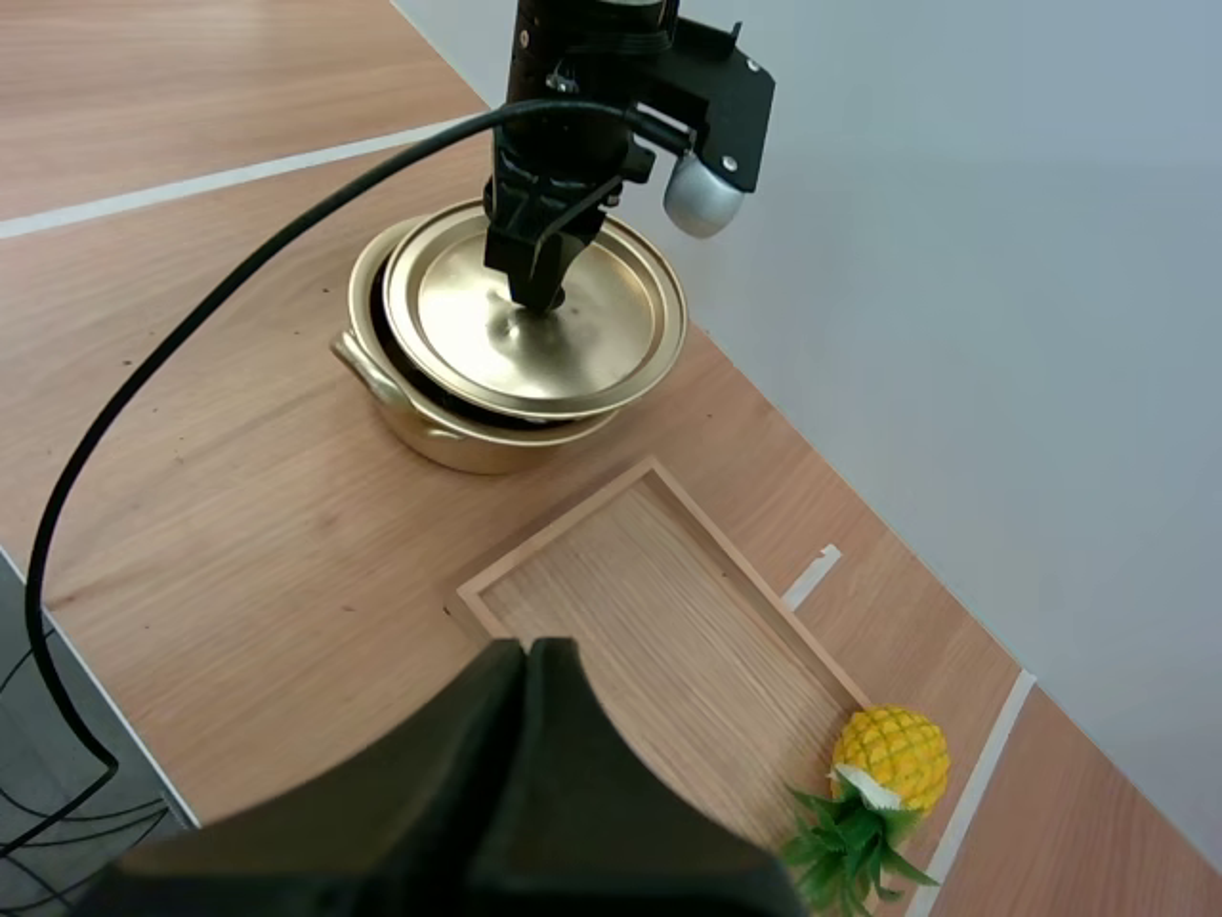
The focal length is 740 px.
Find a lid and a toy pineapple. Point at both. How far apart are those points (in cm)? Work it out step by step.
Lid: pixel (575, 362), depth: about 40.0 cm
Toy pineapple: pixel (888, 755), depth: about 37.7 cm
Gap across the image: about 26.1 cm
Depth gap = 40.0 - 37.7 = 2.3 cm
Straight-line distance = sqrt(gap across the image^2 + depth gap^2) = sqrt(26.1^2 + 2.3^2) = 26.2 cm
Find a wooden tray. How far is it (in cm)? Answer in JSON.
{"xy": [707, 673], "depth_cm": 42.3}
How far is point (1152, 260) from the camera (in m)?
0.373
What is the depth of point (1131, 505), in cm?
43.5
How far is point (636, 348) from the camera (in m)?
0.420
